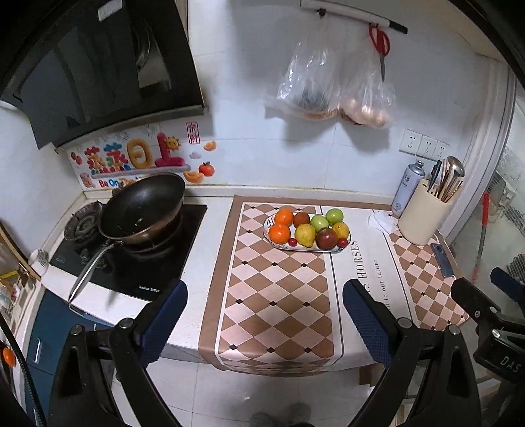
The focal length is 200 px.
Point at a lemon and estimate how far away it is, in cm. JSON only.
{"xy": [305, 234], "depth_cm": 55.4}
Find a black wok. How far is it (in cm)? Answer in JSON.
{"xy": [144, 205], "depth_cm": 62.3}
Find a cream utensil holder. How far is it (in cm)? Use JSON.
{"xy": [427, 217], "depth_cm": 50.9}
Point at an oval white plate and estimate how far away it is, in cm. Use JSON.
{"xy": [346, 245], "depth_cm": 55.2}
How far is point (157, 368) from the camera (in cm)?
85.8
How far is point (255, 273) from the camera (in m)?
0.531
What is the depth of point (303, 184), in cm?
73.4
